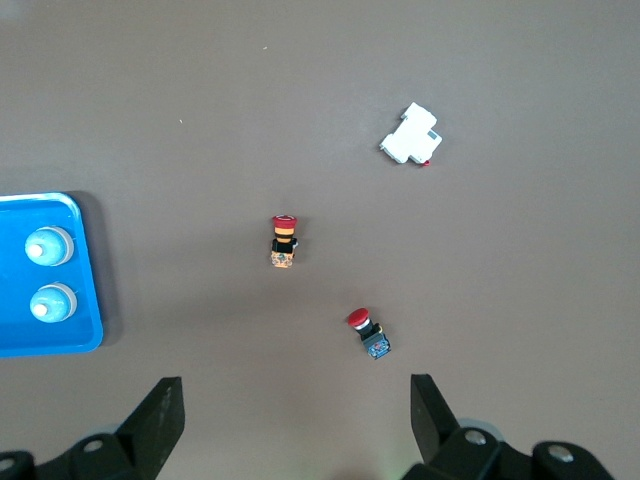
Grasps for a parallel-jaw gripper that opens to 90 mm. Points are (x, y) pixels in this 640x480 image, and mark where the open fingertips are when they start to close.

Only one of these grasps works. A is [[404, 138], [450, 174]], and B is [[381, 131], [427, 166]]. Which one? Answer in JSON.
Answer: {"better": "B", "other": "finger_hits_object"}

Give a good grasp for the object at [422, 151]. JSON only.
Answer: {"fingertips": [[391, 123], [434, 157]]}

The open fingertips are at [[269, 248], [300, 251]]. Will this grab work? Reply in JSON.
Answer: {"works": true}

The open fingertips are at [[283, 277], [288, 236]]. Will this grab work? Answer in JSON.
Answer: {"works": false, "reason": "finger_hits_object"}

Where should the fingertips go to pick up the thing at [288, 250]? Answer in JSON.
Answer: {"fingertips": [[268, 239], [305, 241]]}

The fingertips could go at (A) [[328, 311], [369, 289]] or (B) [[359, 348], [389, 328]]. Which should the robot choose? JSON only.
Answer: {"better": "B", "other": "misses"}

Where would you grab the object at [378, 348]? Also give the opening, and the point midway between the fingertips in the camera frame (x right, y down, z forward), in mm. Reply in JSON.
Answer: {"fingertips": [[355, 339], [385, 321]], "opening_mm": 57, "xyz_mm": [78, 145, 630]}

